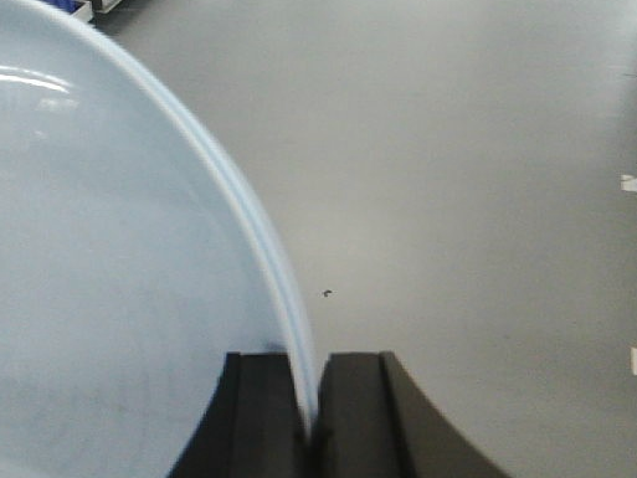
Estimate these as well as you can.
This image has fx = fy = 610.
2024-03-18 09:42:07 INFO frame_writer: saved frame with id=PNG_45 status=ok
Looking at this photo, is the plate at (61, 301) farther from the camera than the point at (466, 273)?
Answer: No.
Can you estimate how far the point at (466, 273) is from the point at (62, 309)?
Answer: Around 137 centimetres, point to point.
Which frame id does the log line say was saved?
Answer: The saved frame id is PNG_45.
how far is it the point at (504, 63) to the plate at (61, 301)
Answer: ~225 centimetres
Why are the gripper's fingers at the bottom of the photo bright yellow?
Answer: The gripper's fingers are black, not bright yellow.
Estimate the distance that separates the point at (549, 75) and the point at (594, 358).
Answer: Just about 118 centimetres.
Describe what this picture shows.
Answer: A pale bluish plate with a curved rim fills the left side of the view, with dark gripper fingers at its edge and a plain grey surface behind it.
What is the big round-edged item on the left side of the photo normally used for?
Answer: Serving or holding food
